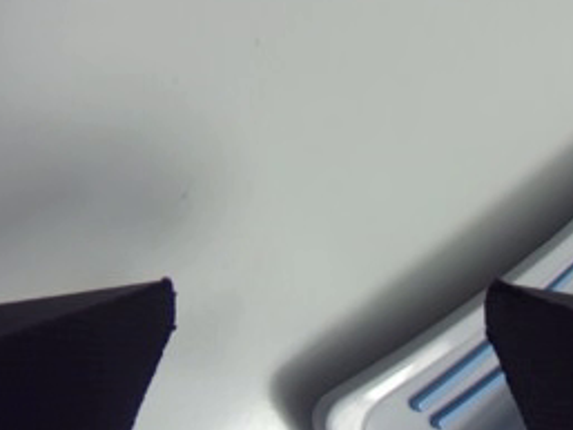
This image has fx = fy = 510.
Input: Give the depth of point (438,165) relative to the camera.
A. 38.8 cm B. 25.4 cm
Output: B.
Input: Which object lies further away from the lens, point (516,344) or point (400,74)?
A. point (400,74) B. point (516,344)
Output: A.
Input: Point (157,174): less than 40 cm from camera?
A. Yes B. No
Output: A.
